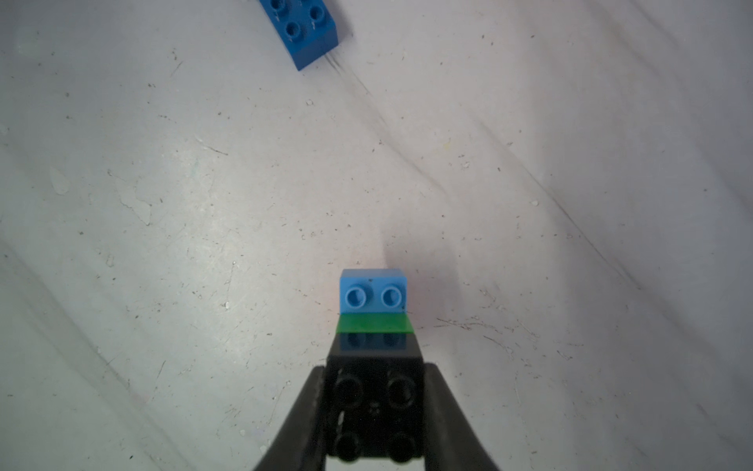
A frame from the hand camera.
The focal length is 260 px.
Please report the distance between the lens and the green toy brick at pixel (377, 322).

4.3 in

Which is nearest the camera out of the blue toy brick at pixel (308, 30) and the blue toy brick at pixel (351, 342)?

the blue toy brick at pixel (351, 342)

